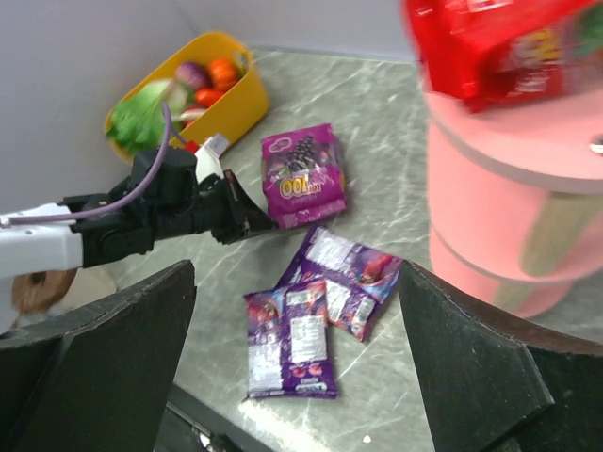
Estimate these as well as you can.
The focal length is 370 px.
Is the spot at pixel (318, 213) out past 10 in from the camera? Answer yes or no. yes
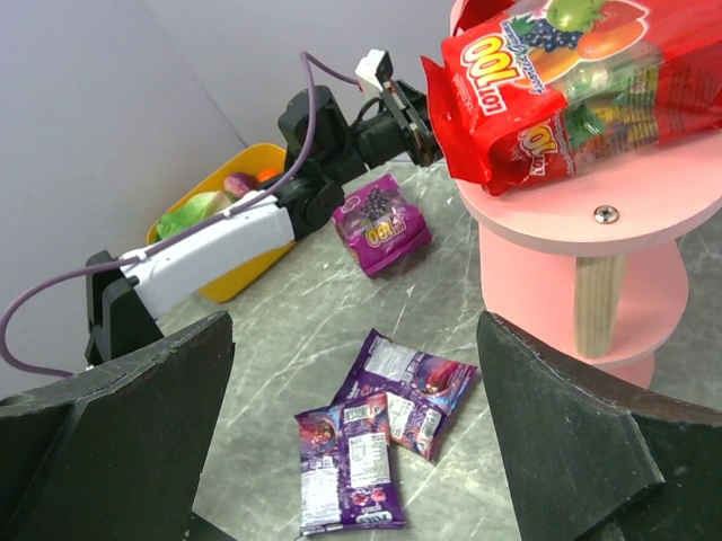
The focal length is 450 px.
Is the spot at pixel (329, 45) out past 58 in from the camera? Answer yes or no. no
